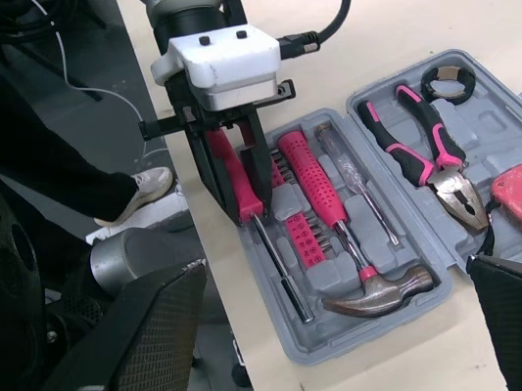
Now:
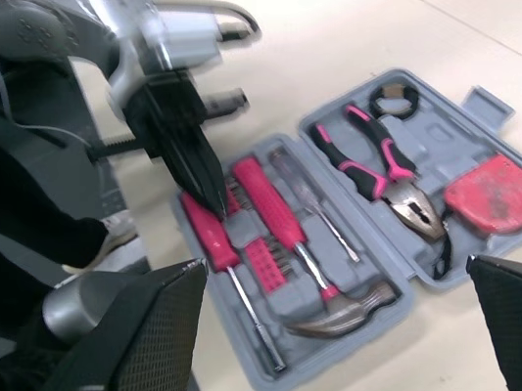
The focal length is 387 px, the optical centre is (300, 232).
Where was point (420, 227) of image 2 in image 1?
[464, 216]
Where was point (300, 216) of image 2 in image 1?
[343, 194]
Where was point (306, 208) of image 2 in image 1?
[349, 187]
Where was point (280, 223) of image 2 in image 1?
[322, 200]
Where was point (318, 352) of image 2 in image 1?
[353, 329]
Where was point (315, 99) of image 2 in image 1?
[365, 74]
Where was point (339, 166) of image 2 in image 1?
[386, 147]
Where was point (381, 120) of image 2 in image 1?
[433, 104]
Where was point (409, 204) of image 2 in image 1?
[454, 192]
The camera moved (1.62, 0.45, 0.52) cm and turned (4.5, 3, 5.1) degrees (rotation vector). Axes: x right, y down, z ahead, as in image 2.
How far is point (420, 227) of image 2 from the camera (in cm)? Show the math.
In image 1: (464, 216)
Lens distortion: small
With the camera's turn undone = (464, 216) rotated by (-4.5, -3, -5.1) degrees = (440, 233)
Shift in x = 440 - 420 = 20 px
Pixels from centre = 440 - 300 = 140 px
Depth = (focal length * move right - pixels from centre * move ahead) / shift = (387 * 1.62 - 140 * 0.52) / 20 = (626.94 - 72.8) / 20 = 554.14 / 20 = 27.7 cm
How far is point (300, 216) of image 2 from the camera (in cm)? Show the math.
In image 1: (343, 194)
Lens distortion: small
With the camera's turn undone = (343, 194) rotated by (-4.5, -3, -5.1) degrees = (320, 222)
Shift in x = 320 - 300 = 20 px
Pixels from centre = 320 - 300 = 20 px
Depth = (focal length * move right - pixels from centre * move ahead) / shift = (387 * 1.62 - 20 * 0.52) / 20 = (626.94 - 10.4) / 20 = 616.54 / 20 = 30.8 cm
